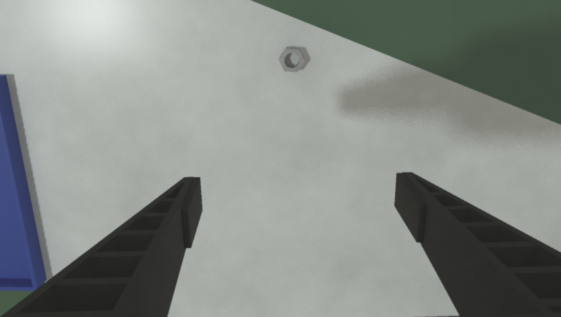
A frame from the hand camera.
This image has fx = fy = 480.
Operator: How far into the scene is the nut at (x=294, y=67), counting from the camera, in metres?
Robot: 0.271 metres
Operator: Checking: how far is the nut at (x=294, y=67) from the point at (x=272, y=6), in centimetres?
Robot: 3.5 centimetres
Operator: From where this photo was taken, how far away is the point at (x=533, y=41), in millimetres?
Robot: 269 millimetres
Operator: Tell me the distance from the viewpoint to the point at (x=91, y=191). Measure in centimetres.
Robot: 30.9 centimetres
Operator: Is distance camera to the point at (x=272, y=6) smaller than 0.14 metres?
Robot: no
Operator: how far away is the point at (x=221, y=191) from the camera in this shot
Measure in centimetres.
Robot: 30.7 centimetres
